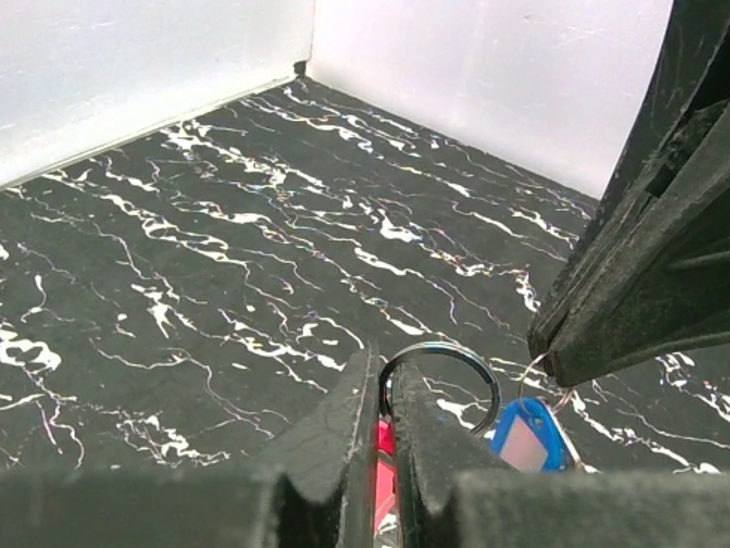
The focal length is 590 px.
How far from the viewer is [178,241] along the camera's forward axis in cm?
50.2

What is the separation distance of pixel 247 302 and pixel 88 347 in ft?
0.374

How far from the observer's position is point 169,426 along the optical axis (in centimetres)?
35.9

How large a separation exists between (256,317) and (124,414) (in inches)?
4.67

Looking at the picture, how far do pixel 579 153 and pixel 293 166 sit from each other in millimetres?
353

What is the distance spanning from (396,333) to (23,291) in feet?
0.897

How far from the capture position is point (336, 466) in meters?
0.077

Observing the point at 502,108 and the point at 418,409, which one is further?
the point at 502,108

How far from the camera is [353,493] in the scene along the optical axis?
65 mm

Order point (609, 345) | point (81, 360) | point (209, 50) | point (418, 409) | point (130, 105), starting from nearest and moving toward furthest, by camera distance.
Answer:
point (418, 409), point (609, 345), point (81, 360), point (130, 105), point (209, 50)

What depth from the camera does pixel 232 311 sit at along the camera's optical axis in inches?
17.52

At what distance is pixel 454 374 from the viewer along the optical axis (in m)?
0.428

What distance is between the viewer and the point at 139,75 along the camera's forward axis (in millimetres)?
634

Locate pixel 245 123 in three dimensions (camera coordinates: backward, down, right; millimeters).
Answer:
(-692, -174, -138)

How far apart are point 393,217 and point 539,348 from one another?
1.459 ft

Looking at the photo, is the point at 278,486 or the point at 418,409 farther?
the point at 418,409

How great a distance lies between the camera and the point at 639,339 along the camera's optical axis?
13.6 centimetres

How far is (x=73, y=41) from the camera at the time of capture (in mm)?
559

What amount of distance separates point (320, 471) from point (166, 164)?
0.567 m

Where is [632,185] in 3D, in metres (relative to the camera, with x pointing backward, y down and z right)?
(-0.137, -0.021, 0.063)

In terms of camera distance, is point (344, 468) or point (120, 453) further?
point (120, 453)

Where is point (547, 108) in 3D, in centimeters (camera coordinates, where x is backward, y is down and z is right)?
(-71.6, -20.3, 22.4)

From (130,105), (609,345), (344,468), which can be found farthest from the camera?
(130,105)
